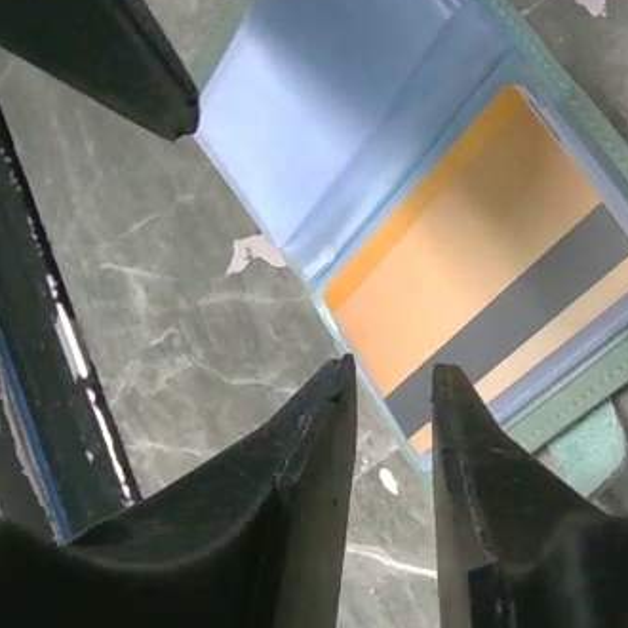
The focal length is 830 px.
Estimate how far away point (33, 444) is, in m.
0.379
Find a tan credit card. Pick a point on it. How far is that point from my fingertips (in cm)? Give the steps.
Where the fingertips would meet: pixel (390, 378), depth ~ 14.9 cm
Tan credit card: pixel (499, 259), depth ~ 19.6 cm
Forward = object depth - fingertip depth = 19.6 - 14.9 = 4.7 cm
Right of the fingertips ~ 2.4 cm
Down from the fingertips ~ -2.2 cm
Straight-line distance = sqrt(forward**2 + right**2 + down**2) = sqrt(4.7**2 + 2.4**2 + (-2.2)**2) = 5.7 cm
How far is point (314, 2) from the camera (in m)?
0.216
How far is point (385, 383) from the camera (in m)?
0.225
